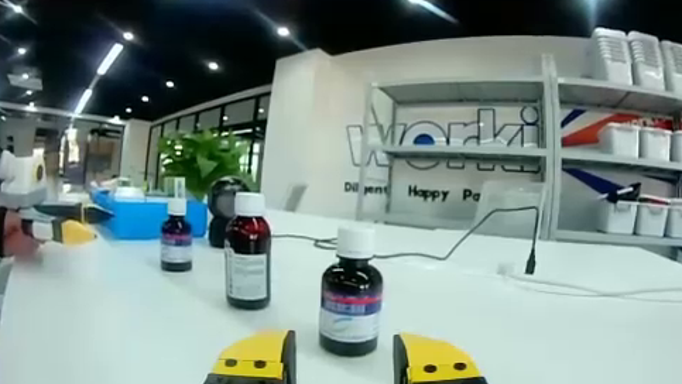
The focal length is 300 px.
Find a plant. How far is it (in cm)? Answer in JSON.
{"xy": [204, 157], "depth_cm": 83.7}
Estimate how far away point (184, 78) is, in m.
4.428
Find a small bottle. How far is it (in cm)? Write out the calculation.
Location: (350, 281)
Endpoints: (322, 289), (382, 293)
Apparent size = sqrt((382 - 322)^2 + (293 - 289)^2) = 60 px
Physical size: about 4.3 cm
Distance = focal length * physical size / apparent size = 300 * 4.3 / 60 = 21.5 cm
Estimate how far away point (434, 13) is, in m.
2.707
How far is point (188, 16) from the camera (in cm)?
277.9
